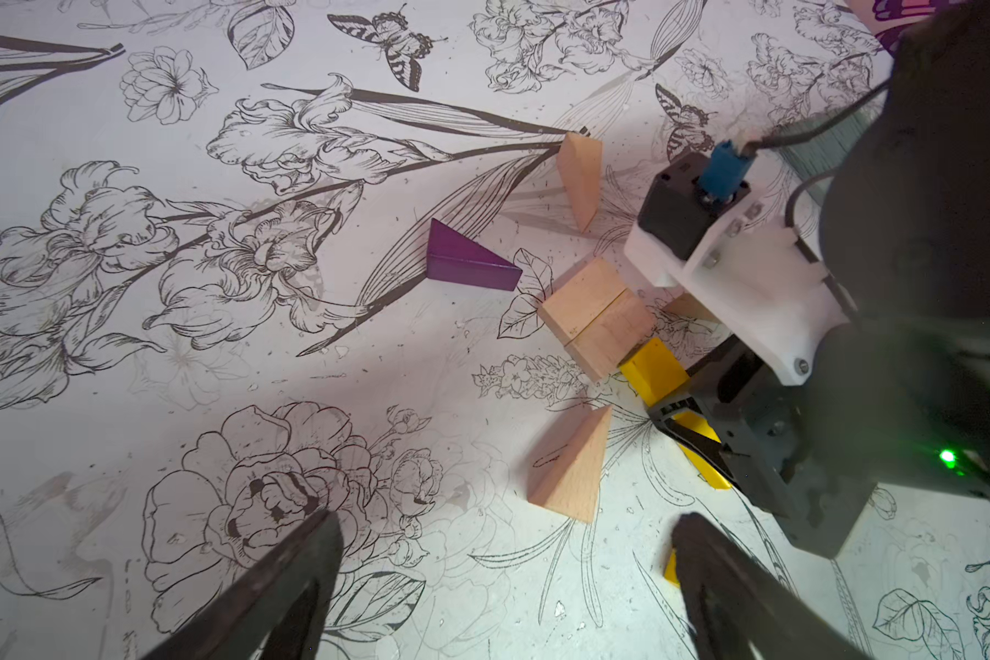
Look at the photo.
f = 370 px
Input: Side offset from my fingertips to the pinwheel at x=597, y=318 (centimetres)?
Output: 5.6 cm to the right
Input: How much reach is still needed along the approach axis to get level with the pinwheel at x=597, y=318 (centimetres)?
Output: 15.5 cm
